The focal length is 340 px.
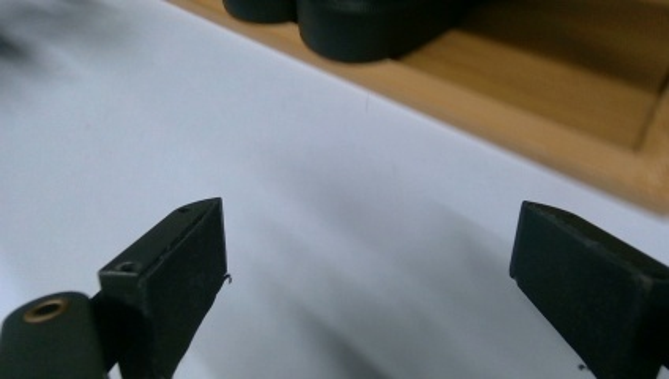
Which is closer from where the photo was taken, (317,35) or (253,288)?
(253,288)

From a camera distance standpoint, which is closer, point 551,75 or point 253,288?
point 253,288

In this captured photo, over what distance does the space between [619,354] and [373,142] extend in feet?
0.433

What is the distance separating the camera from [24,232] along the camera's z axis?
17.2 cm

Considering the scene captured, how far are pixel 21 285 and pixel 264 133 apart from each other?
0.132 meters

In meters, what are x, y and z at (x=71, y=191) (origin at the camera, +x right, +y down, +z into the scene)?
(-0.141, 0.001, 0.184)

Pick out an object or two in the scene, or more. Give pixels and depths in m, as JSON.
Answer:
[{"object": "shoe toes", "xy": [355, 32], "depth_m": 0.193}]

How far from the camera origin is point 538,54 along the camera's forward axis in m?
0.202

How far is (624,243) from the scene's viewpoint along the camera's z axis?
71 millimetres

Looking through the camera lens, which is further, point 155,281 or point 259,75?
point 259,75

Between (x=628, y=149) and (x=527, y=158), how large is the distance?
0.142 feet

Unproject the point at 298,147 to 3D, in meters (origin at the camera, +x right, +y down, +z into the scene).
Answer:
(-0.019, -0.022, 0.183)

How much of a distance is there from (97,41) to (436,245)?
29.9 centimetres

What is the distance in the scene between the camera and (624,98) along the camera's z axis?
0.175 meters

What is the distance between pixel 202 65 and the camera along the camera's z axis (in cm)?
23.5

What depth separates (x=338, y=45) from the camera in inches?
7.92

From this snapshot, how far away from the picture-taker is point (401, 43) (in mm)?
203

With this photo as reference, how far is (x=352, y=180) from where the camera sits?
0.547 ft
